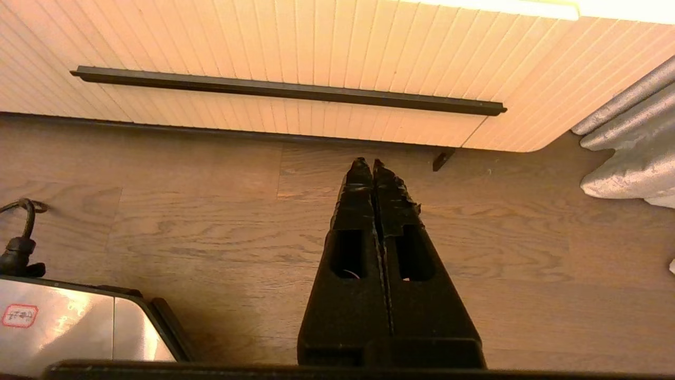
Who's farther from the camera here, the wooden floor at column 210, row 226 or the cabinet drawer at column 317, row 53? the wooden floor
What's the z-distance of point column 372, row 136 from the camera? about 632 millimeters
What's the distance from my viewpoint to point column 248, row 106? about 540 millimeters
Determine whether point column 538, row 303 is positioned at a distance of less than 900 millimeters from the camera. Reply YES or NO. YES
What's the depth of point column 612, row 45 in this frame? about 397 millimeters
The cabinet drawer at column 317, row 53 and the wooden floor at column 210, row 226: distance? about 389 millimeters
